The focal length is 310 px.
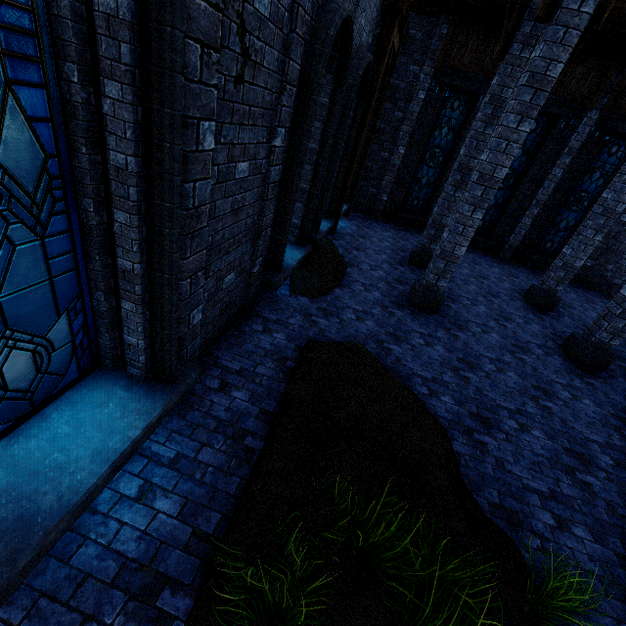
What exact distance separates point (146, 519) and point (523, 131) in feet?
26.1

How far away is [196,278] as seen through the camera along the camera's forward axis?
11.2ft

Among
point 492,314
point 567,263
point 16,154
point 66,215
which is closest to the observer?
point 16,154

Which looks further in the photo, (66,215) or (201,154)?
(201,154)

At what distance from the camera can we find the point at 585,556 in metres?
3.54

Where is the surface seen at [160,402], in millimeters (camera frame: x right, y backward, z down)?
(-1510, -3107, 889)

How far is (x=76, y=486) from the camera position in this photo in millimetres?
2344

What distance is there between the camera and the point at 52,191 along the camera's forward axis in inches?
82.9

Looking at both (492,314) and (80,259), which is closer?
(80,259)

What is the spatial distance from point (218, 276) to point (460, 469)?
4047mm

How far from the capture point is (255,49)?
10.2 ft

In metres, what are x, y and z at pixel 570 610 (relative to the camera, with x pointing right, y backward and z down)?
(2.43, -2.95, 2.81)

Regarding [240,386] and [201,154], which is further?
[240,386]

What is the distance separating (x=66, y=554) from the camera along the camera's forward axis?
2.48m

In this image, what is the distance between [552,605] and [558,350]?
644 centimetres

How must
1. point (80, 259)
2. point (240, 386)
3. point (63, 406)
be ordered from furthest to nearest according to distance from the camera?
1. point (240, 386)
2. point (63, 406)
3. point (80, 259)

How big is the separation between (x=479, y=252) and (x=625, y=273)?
18.9 ft

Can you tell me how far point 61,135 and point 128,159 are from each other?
439 millimetres

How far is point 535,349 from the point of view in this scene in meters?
7.49

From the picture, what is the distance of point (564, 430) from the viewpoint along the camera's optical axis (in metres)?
5.26

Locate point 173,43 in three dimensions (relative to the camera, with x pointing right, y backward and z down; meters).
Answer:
(-0.81, -1.81, -1.56)

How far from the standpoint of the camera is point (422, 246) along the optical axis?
32.9 feet

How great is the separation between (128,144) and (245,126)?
68.6 inches
